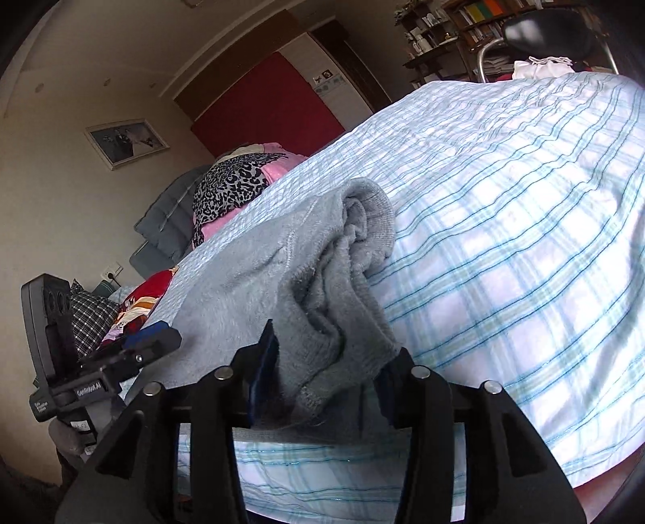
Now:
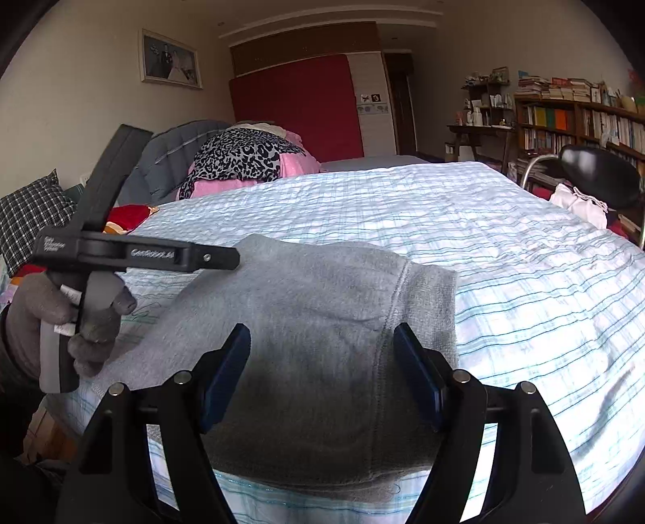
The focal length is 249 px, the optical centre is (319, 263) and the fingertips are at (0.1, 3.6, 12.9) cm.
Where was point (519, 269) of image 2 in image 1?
[472, 152]
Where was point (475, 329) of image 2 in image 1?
[424, 232]
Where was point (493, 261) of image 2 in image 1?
[450, 160]
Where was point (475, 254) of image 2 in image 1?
[432, 163]
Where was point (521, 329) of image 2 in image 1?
[480, 208]
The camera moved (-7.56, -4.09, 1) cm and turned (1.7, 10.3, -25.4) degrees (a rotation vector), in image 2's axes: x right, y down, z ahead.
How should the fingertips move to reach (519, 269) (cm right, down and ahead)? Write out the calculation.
Match in image 1: (472, 152)
Lens distortion: too large to triangulate
Estimated depth ≈ 20.4 cm
Right of the camera ≈ 21.6 cm
Down from the camera ≈ 0.6 cm
Offset = (right, down, depth) - fingertips = (21.6, 0.6, 20.4) - (0.1, 3.6, 12.9) = (21.5, -3.0, 7.5) cm
Between the fingers? no
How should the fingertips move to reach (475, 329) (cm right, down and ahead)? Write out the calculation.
Match in image 1: (424, 232)
Lens distortion: too large to triangulate
Estimated depth ≈ 16.0 cm
Right of the camera ≈ 12.0 cm
Down from the camera ≈ 5.1 cm
Offset = (right, down, depth) - fingertips = (12.0, 5.1, 16.0) - (0.1, 3.6, 12.9) = (11.9, 1.5, 3.1) cm
Between the fingers? no
